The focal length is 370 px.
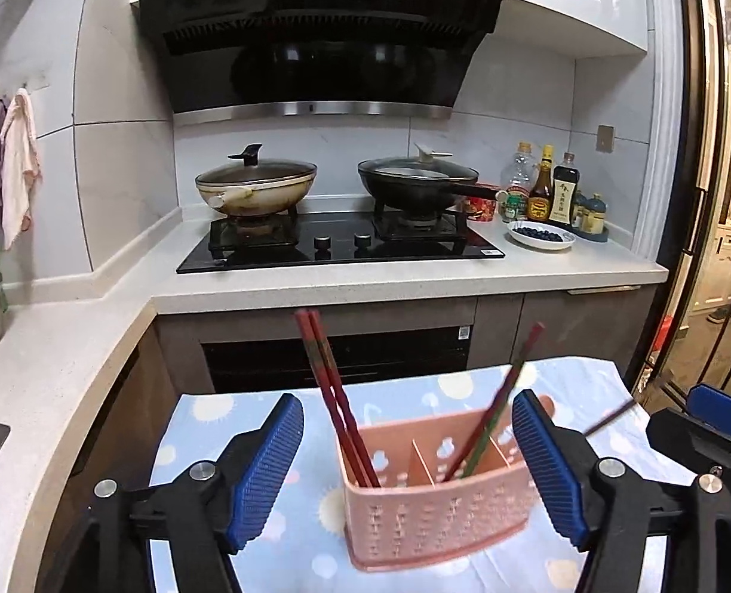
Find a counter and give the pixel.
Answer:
(405, 284)

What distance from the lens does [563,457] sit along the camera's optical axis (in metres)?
0.080

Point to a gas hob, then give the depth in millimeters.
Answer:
(339, 245), 873 millimeters

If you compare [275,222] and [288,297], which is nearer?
[288,297]

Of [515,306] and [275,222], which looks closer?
[515,306]

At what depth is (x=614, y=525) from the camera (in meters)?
0.053

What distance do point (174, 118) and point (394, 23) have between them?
2.324ft

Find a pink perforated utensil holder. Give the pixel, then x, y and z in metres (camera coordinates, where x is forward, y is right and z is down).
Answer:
(438, 499), at (0.218, 0.046, 0.137)

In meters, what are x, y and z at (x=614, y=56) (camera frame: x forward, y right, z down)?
(0.835, 0.817, -0.829)

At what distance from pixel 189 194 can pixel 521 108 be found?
1202 mm

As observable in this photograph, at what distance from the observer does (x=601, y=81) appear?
93.5 centimetres

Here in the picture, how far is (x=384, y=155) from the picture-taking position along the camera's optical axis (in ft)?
3.770

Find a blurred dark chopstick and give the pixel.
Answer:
(608, 418)

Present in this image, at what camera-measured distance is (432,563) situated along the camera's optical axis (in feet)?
0.894

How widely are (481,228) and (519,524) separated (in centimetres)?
89.8

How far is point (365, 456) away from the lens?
255 millimetres

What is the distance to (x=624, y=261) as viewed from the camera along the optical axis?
850mm

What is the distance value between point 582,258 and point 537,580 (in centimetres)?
84.3

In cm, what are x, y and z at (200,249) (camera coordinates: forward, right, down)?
(84.1, -40.8, -11.4)

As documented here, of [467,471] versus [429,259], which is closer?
[467,471]

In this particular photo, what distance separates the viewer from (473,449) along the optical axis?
0.280 m
